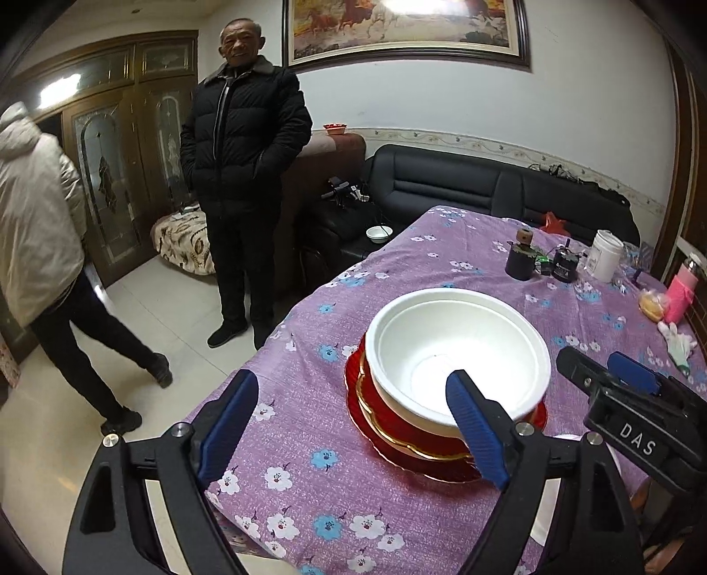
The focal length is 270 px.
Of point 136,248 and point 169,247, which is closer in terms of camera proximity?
point 169,247

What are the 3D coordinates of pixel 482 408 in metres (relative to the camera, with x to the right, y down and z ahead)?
(0.045, 0.038, 0.080)

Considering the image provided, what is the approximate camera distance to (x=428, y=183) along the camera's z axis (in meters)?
1.50

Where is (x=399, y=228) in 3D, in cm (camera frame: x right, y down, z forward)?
(26.8, -39.4, 150.7)

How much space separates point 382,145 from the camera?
1753 millimetres

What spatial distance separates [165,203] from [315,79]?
2.01m

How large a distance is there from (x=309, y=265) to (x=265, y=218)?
0.50m

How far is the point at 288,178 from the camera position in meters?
1.25

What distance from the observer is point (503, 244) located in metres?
0.58

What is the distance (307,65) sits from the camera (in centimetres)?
157.8

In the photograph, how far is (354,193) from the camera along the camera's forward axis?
61.48 inches

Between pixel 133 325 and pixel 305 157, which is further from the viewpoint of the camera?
pixel 133 325

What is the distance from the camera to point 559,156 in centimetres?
117.0

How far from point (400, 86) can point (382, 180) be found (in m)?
0.74

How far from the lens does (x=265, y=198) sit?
1.00 meters

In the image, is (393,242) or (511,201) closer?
(393,242)

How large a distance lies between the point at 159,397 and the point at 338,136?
1846 millimetres

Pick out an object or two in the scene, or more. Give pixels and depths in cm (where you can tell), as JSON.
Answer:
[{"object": "pale jacket", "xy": [36, 221]}, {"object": "black jacket", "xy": [243, 177], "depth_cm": 87.5}, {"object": "red gold-rimmed dish", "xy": [398, 425], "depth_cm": 17.8}, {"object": "white bowl", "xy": [460, 350], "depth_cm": 24.6}]
